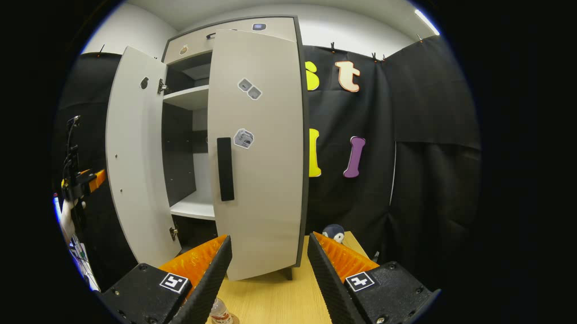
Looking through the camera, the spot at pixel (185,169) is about 70 centimeters away.
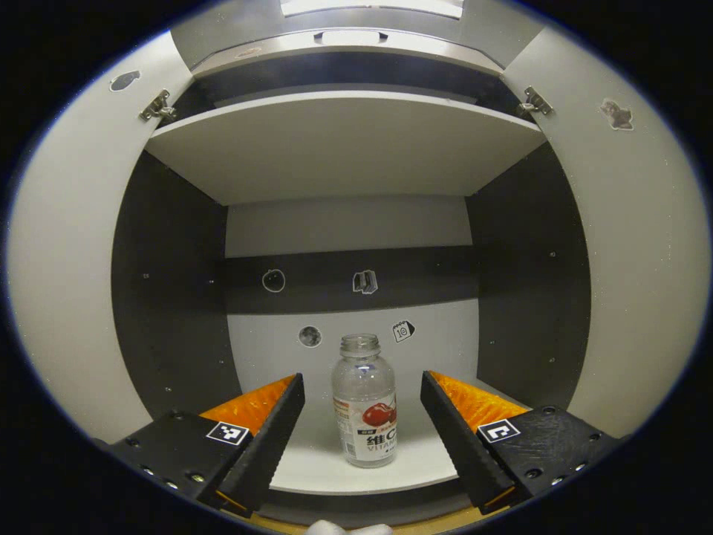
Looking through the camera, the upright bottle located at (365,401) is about 18 centimeters away.
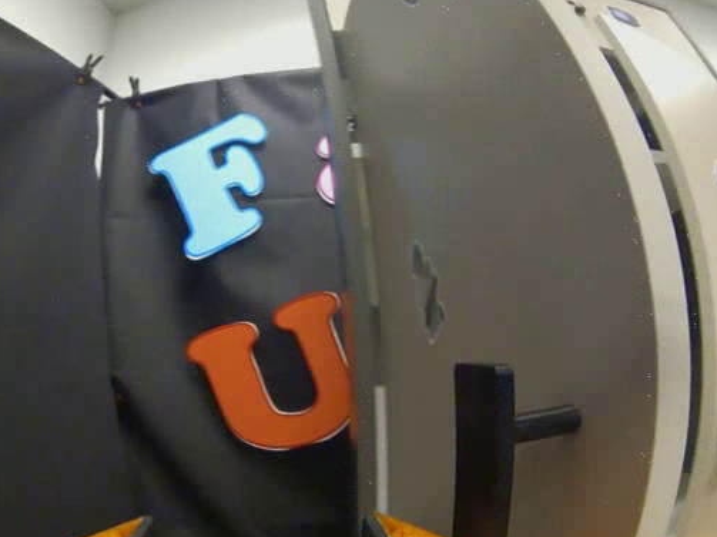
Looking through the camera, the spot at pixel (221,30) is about 142 centimeters away.
